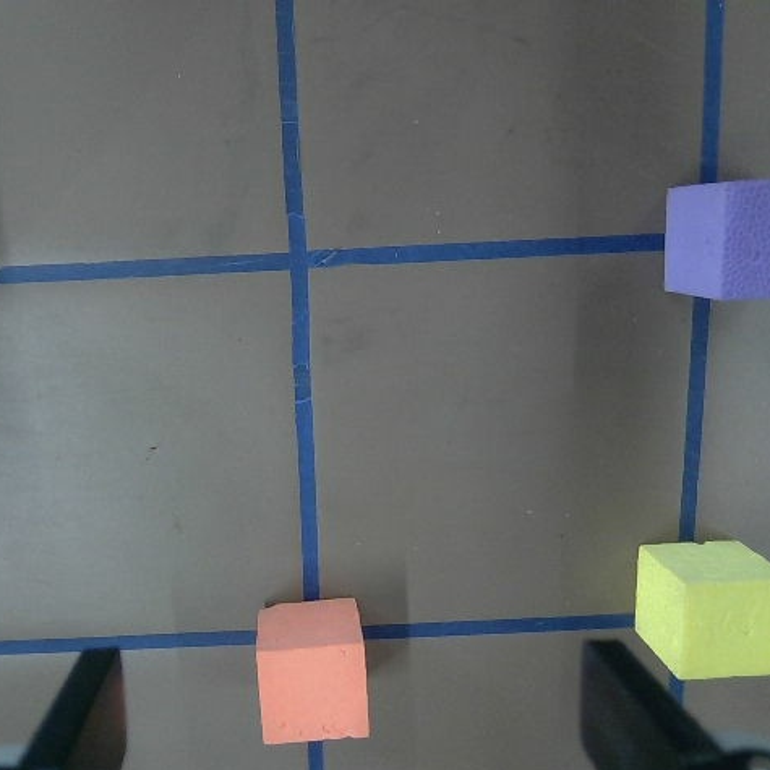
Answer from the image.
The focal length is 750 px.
How far forward until the jaws are level with the block at (312, 671) in m? No need to be exact.
0.25 m
